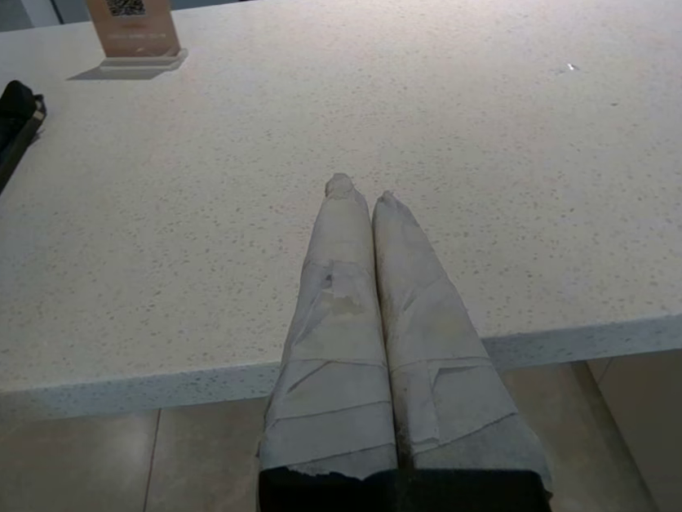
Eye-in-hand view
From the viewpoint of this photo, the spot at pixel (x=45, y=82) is 0.60 metres away.
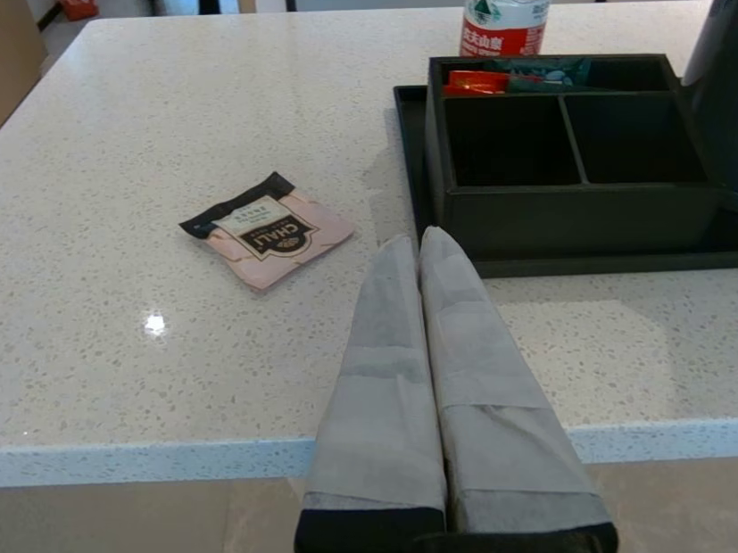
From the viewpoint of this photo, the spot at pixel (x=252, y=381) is 0.32 metres away.
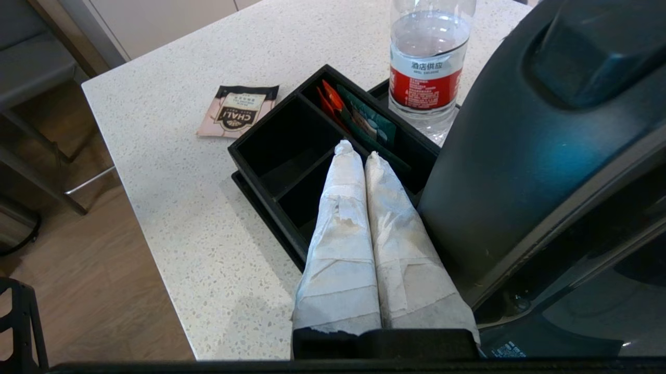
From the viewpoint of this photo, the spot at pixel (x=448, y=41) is 0.26 metres away.
